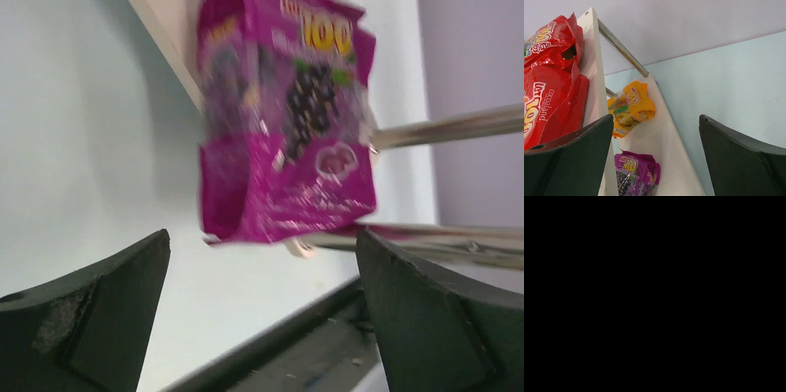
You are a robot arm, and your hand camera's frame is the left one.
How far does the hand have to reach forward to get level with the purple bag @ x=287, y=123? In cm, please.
Roughly 8.4cm
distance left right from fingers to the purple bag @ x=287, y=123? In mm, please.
Right: 17mm
